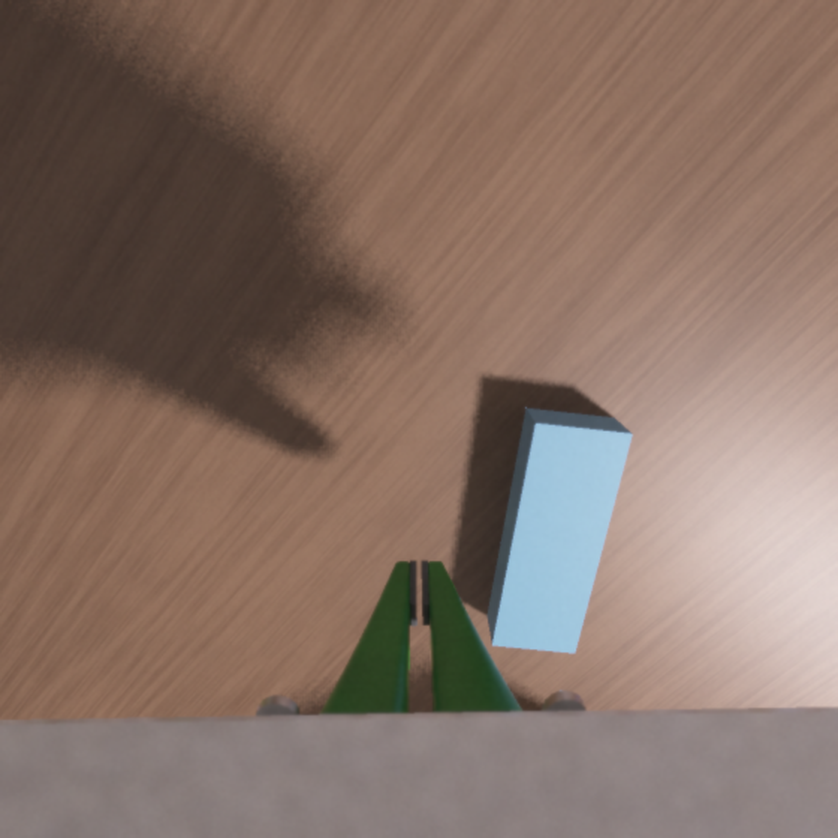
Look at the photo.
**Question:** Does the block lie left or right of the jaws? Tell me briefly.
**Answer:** The answer is right.

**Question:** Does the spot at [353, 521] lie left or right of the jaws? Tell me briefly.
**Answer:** The answer is left.

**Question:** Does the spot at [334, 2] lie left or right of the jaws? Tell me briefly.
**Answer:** The answer is left.

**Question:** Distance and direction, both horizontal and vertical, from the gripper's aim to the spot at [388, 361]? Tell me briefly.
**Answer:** Slide 7 millimeters left and 42 millimeters up.

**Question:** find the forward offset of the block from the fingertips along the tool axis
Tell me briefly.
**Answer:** The block: 14 millimeters.

